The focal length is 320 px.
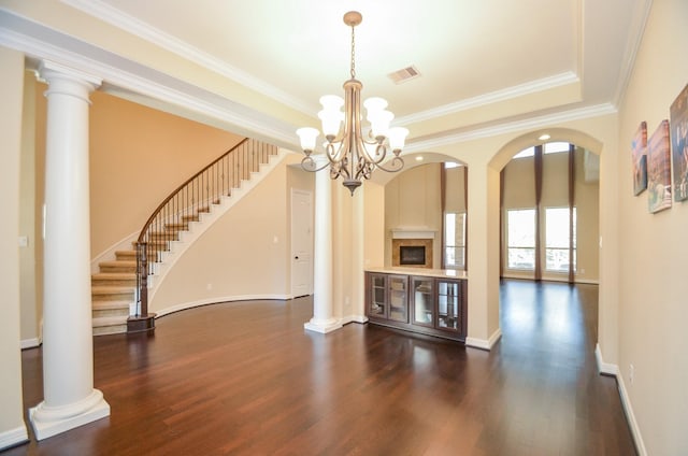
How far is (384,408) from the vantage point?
8.62 ft

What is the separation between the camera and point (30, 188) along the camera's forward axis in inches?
156

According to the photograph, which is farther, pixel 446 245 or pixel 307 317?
pixel 446 245

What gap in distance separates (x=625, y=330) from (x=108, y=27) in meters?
4.85

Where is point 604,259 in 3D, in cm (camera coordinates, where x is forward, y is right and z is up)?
(336, 274, -33)

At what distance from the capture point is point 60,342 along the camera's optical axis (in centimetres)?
231

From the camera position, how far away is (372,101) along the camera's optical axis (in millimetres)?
2514

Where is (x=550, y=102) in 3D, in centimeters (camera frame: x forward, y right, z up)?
(334, 216, 131)

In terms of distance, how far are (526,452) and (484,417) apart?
40cm

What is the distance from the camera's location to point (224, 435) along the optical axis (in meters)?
2.27

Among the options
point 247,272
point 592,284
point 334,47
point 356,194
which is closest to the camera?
point 334,47

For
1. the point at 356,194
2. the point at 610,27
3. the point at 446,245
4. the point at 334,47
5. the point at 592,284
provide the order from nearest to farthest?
the point at 610,27 < the point at 334,47 < the point at 356,194 < the point at 592,284 < the point at 446,245

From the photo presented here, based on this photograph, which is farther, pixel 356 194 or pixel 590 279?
pixel 590 279

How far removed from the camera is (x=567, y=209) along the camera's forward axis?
31.3 feet

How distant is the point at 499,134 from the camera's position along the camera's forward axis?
3.95 meters

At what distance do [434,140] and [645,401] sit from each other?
3.38 metres

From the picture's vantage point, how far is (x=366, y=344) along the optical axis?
418 centimetres

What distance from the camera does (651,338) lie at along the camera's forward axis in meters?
1.88

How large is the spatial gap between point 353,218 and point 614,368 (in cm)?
367

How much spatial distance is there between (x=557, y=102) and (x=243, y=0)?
311 cm

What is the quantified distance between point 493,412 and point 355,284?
118 inches

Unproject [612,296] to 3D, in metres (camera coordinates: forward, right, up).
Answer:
(3.30, 2.77, -0.70)

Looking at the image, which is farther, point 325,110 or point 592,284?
point 592,284
